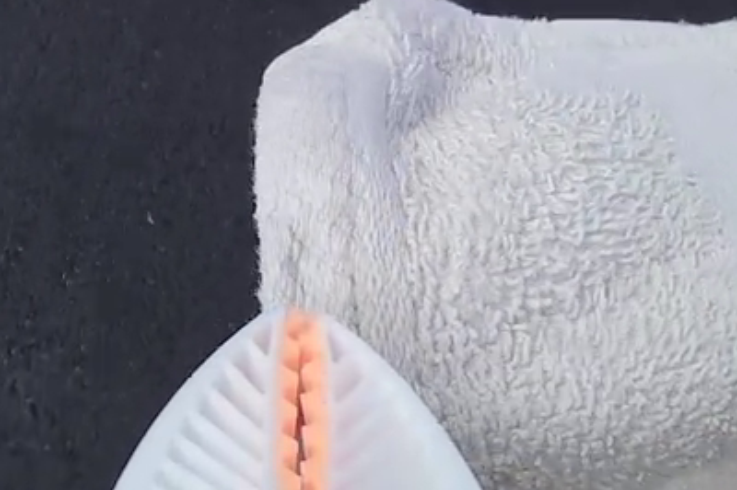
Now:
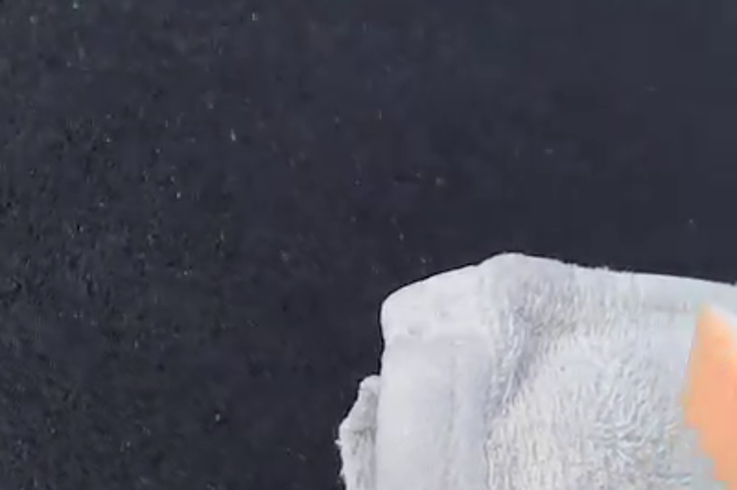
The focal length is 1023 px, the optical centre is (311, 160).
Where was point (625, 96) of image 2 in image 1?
hidden
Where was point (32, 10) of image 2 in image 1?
out of view
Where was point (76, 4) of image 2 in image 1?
out of view
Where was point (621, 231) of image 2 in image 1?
hidden
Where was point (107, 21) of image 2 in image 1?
out of view
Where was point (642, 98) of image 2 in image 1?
hidden
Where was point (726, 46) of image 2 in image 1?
out of view
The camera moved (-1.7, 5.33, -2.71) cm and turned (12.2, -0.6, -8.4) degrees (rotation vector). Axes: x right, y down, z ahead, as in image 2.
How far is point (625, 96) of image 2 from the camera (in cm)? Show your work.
In image 1: hidden, so can't triangulate
Depth by eye: about 24.0 cm
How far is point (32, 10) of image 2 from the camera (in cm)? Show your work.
In image 1: out of view, so can't triangulate
Depth by eye: about 22.1 cm
